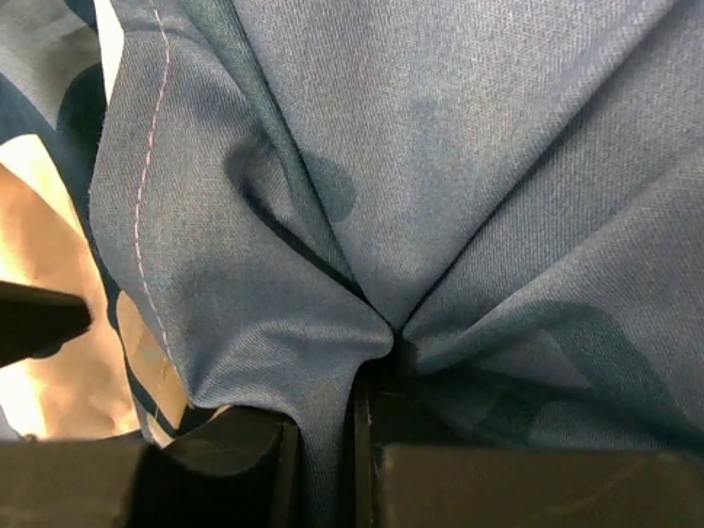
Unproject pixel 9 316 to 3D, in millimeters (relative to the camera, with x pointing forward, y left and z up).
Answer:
(167, 100, -15)

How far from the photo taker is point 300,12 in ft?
0.376

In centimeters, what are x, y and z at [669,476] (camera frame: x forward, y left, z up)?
(3.3, -1.9, -1.2)

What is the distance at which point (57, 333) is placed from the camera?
7.17 inches

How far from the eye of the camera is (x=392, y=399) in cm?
9.6

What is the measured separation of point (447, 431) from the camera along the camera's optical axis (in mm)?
80

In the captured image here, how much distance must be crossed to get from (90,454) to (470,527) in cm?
2.2

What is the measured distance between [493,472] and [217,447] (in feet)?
0.166

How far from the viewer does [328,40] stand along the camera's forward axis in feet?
0.381

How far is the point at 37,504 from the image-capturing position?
0.104ft

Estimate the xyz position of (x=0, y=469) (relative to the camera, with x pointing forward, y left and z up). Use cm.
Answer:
(3.3, 2.0, -1.2)

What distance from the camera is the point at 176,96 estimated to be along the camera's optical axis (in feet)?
0.431

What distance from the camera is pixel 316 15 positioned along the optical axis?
4.51 inches

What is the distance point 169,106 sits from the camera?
131mm
